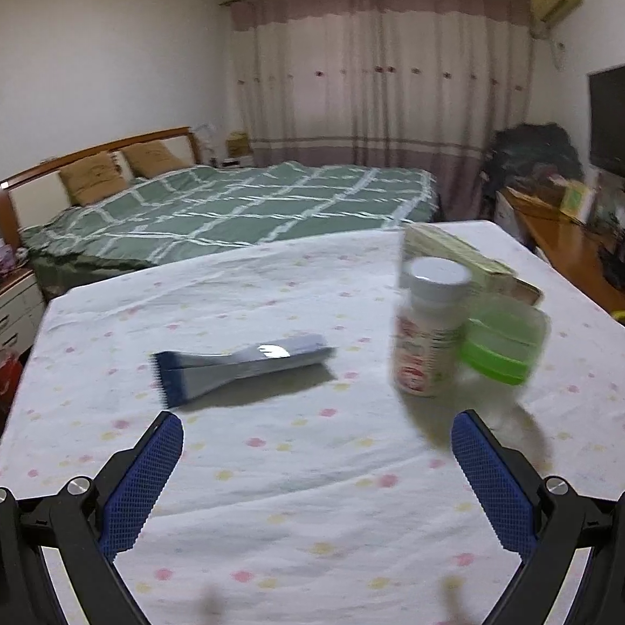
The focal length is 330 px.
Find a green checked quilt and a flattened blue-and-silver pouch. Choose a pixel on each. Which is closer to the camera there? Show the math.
Green checked quilt: at (235, 207), depth ~ 140.0 cm
Flattened blue-and-silver pouch: at (241, 366), depth ~ 21.4 cm
Compare the depths: 21.4 < 140.0
Answer: flattened blue-and-silver pouch
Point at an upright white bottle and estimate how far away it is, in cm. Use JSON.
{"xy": [427, 331], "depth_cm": 18.7}
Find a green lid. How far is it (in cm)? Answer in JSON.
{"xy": [505, 342], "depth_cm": 15.5}
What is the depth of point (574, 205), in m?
1.282
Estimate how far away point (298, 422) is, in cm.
20.2
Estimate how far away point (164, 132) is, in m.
2.299
